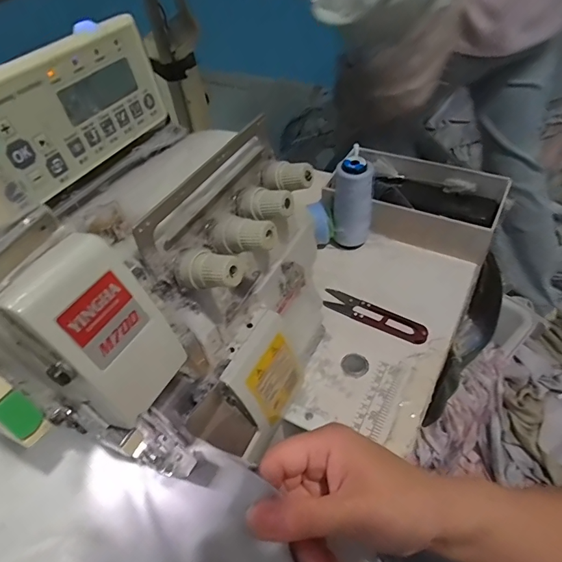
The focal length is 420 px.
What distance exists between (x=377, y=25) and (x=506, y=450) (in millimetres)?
1005

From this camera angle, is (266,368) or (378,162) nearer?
(266,368)

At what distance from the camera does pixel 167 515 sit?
0.231 meters

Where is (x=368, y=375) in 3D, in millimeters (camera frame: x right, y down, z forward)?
(84, 91, 406)

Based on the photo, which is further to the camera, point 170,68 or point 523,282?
point 523,282

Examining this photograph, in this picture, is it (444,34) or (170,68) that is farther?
(444,34)

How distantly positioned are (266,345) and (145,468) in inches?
4.60

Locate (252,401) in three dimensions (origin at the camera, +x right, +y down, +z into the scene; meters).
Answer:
(-0.021, 0.088, 0.307)

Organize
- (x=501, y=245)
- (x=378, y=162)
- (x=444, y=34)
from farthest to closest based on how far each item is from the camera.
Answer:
(x=501, y=245) > (x=444, y=34) > (x=378, y=162)

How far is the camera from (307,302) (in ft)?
1.377

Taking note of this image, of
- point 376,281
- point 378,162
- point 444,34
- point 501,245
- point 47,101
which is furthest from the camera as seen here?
point 501,245

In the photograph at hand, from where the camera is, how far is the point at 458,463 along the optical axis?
1049 mm

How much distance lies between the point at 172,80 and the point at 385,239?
0.368 m

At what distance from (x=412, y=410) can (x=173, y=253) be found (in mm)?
262

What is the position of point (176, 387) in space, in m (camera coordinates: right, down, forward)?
(-0.065, 0.066, 0.260)

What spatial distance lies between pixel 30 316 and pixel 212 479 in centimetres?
14.3

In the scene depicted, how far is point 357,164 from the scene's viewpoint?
0.454 m

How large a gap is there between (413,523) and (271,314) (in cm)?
16.8

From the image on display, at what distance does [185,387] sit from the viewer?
10.26 inches

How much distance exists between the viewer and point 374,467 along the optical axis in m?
0.250

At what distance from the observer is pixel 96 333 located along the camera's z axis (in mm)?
183

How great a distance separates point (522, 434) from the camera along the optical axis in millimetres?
1045

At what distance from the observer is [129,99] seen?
0.962 feet
